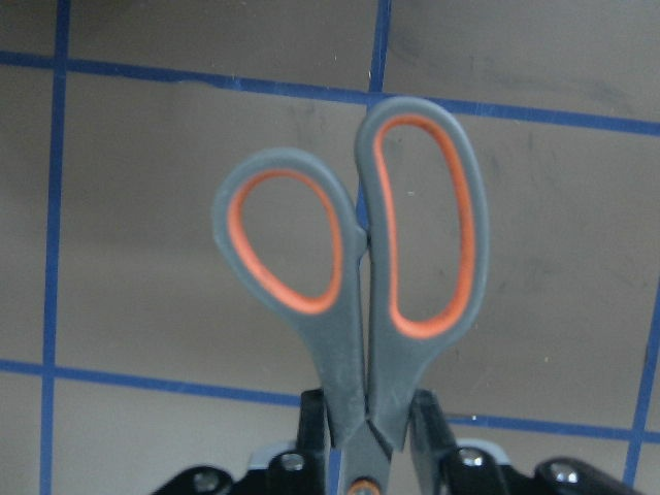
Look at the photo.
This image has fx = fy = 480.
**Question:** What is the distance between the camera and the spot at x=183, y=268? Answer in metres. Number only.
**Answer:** 0.375

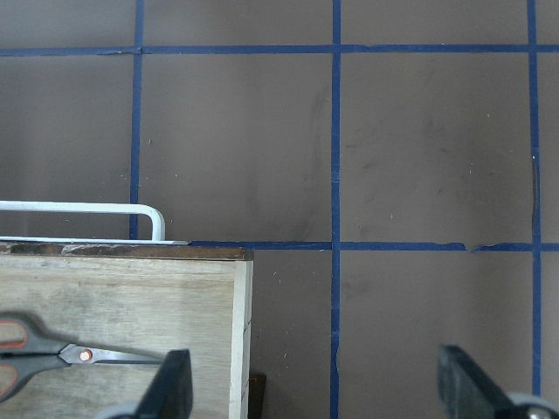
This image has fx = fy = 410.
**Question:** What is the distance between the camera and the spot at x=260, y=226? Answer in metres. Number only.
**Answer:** 0.485

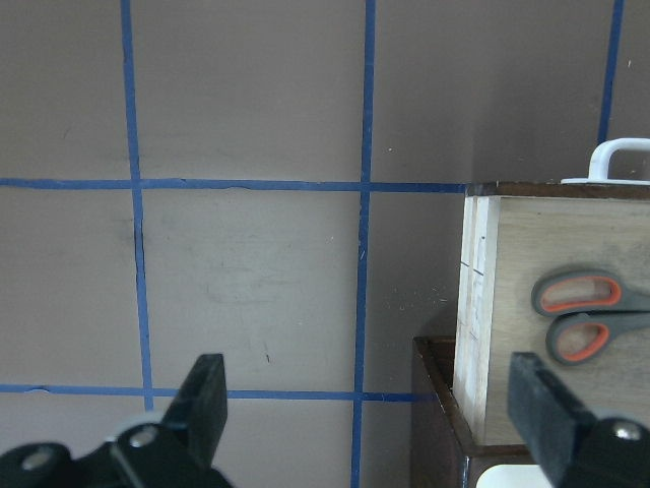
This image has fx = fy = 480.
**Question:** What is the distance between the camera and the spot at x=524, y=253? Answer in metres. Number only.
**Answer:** 0.346

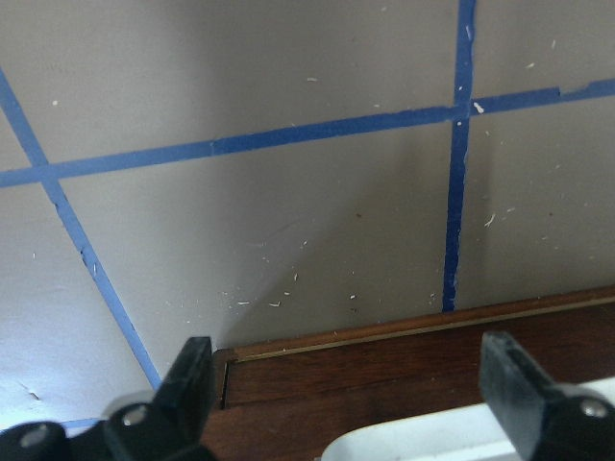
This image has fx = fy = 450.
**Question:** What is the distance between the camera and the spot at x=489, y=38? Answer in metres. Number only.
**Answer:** 0.232

